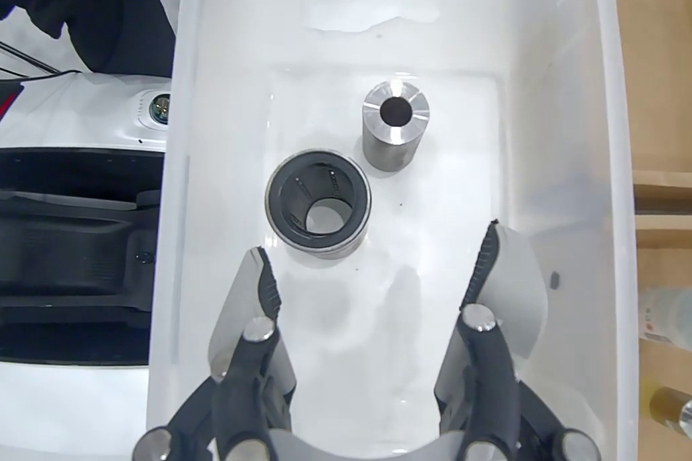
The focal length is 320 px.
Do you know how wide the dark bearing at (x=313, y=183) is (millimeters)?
Approx. 51 millimeters.
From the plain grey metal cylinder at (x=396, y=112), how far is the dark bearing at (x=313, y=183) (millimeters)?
Approx. 62 millimeters.
